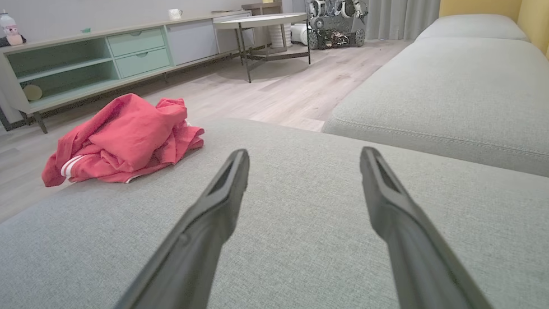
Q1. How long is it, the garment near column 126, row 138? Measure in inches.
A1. 9.8 inches

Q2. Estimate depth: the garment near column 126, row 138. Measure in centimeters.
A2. 40.5 centimeters

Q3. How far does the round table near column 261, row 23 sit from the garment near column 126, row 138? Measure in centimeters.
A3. 189.8 centimeters

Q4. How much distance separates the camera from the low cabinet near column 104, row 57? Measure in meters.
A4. 1.911 meters

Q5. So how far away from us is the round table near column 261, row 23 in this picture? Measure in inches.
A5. 82.5 inches

